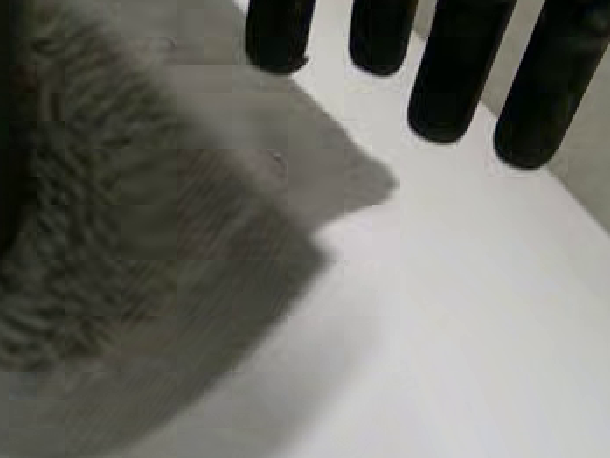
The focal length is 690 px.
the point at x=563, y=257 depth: 21.1 in.
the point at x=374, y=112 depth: 19.1 in.
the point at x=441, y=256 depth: 15.8 in.
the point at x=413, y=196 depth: 17.0 in.
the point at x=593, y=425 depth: 15.2 in.
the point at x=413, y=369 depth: 12.2 in.
